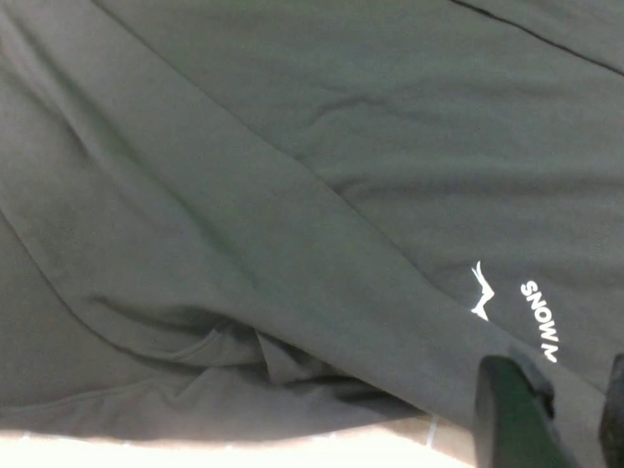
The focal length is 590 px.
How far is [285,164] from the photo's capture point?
0.347 meters

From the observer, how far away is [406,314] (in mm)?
313

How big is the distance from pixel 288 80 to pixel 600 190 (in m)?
0.201

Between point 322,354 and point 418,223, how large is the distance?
93mm

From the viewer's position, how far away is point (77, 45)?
0.377 meters

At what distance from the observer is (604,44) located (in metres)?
0.384

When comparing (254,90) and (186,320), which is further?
(254,90)

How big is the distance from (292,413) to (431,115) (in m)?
0.195

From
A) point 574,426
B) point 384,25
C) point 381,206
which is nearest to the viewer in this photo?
point 574,426

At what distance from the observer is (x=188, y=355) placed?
307mm

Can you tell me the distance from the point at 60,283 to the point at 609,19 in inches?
14.98

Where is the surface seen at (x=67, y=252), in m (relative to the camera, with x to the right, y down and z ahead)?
(-0.131, 0.010, 0.327)

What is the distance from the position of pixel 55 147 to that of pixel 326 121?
157 mm

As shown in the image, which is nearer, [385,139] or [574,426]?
[574,426]

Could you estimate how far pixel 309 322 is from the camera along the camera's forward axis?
0.312 meters

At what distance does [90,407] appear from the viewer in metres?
0.300

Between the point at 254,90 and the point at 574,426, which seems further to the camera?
the point at 254,90

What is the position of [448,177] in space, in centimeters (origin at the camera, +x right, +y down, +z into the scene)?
(8.1, -3.3, 34.5)

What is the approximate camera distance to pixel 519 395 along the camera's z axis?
0.300ft

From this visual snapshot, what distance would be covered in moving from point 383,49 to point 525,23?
0.326 ft

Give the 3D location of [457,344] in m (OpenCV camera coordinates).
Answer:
(0.077, 0.058, 0.305)

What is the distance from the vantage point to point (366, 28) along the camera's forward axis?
38.5cm

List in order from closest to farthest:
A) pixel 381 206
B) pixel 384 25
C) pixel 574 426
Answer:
pixel 574 426
pixel 381 206
pixel 384 25
